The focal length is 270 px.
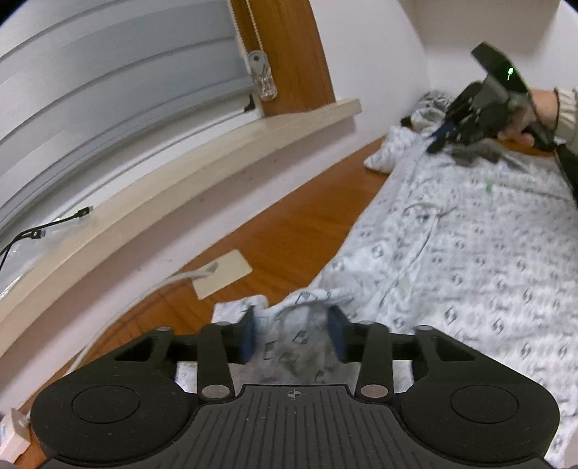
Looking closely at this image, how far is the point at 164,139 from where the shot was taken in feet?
1.129

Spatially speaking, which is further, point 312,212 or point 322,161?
point 322,161

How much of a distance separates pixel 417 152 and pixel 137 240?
16.63 inches

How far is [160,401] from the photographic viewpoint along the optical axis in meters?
0.053

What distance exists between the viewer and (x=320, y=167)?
0.470 m

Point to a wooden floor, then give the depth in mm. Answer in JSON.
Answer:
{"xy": [289, 235], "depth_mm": 340}

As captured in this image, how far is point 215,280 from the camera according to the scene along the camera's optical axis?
302mm

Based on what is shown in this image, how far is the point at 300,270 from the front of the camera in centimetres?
28.4

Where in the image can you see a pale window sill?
(217, 159)

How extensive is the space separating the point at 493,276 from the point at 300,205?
0.910 feet

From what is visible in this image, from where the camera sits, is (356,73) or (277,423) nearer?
(277,423)

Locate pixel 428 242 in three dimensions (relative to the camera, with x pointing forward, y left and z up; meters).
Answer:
(0.248, -0.133, 0.004)

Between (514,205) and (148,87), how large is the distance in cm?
50.7

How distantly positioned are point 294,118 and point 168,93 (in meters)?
0.192

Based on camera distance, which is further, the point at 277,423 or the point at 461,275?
the point at 461,275

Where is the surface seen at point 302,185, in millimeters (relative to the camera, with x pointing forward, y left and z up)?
(446, -10, 102)

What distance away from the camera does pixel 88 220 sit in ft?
0.839

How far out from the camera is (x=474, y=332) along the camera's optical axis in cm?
15.6

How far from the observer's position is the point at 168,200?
25.7cm
